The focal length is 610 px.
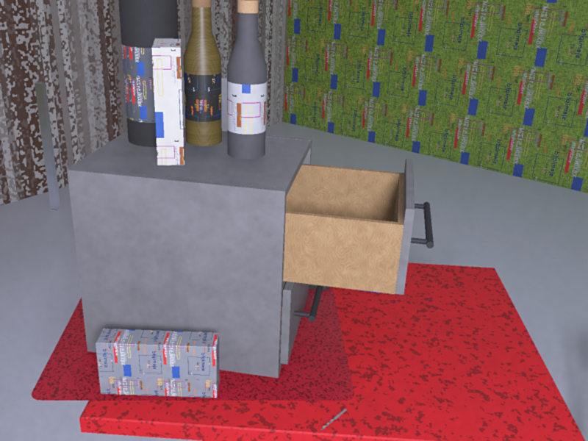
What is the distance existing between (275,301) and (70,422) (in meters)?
1.262

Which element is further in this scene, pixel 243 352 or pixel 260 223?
pixel 243 352

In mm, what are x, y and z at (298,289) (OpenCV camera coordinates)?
(8, 114, 1007)

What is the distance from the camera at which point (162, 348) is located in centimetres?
87.0

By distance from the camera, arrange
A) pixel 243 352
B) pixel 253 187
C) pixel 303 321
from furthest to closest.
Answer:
1. pixel 303 321
2. pixel 243 352
3. pixel 253 187

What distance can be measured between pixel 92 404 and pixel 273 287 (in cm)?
30.9

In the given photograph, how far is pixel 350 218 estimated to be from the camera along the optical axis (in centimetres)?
85.5

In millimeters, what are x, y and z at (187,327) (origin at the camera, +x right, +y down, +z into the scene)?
(-164, 165, 945)

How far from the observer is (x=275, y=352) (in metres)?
0.936

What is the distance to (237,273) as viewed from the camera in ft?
2.927

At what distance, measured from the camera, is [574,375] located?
7.147 feet

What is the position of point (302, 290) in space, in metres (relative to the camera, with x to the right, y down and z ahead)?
(0.015, 0.122, 1.063)

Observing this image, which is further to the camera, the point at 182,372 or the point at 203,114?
the point at 203,114

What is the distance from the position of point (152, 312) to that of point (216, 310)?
10.3cm

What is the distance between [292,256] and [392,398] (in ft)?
0.869

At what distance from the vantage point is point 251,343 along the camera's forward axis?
937 millimetres

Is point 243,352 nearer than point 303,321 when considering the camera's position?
Yes

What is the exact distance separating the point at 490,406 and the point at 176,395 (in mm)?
468

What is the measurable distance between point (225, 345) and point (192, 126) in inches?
13.93

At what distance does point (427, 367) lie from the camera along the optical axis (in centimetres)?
99.6

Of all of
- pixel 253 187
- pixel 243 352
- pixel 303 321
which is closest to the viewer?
pixel 253 187

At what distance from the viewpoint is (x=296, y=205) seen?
3.582 feet

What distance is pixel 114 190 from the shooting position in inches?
34.32
